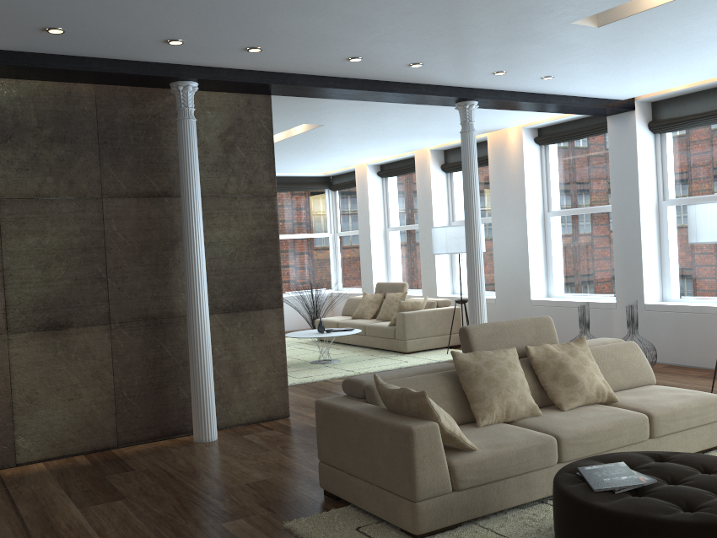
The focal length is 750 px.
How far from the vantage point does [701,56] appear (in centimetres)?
664

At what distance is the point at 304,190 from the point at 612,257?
6955 millimetres

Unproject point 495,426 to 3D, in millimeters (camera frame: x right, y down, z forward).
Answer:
(807, 927, 4431)

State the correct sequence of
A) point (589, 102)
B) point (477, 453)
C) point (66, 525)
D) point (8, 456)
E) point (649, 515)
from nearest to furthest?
1. point (649, 515)
2. point (477, 453)
3. point (66, 525)
4. point (8, 456)
5. point (589, 102)

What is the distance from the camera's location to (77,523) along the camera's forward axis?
426 cm

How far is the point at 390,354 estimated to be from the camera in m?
10.3

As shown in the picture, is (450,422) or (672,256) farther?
(672,256)

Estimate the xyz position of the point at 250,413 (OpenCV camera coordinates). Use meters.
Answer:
(-0.95, 1.27, 6.53)

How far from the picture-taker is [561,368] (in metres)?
4.88

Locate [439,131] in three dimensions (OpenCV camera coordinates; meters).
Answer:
(1.08, -1.84, 10.05)

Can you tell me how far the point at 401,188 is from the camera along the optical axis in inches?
520

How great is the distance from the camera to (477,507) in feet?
12.8

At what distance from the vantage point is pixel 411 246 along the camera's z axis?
1301cm

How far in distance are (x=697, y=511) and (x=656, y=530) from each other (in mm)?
230

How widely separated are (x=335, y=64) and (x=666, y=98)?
4.44m

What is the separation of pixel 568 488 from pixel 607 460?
1.59 ft

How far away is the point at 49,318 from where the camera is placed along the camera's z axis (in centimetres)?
566

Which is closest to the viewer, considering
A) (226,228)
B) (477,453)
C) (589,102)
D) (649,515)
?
(649,515)

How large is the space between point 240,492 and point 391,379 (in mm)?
1201

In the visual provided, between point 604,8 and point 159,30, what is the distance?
2.96 meters

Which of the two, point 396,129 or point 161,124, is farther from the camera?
point 396,129

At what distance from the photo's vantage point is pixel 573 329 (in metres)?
9.60

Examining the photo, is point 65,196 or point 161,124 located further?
point 161,124
